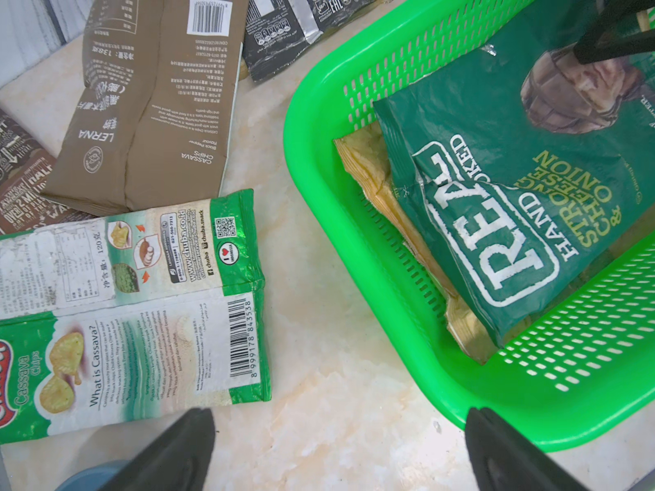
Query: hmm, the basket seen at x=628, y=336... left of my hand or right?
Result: right
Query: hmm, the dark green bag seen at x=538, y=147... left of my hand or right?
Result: right
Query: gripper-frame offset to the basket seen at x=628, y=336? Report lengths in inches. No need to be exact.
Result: 7 right / 1 down / 3 forward
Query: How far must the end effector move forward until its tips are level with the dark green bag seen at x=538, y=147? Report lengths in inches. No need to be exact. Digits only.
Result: 6
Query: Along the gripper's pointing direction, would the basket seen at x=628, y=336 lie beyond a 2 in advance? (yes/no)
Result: yes
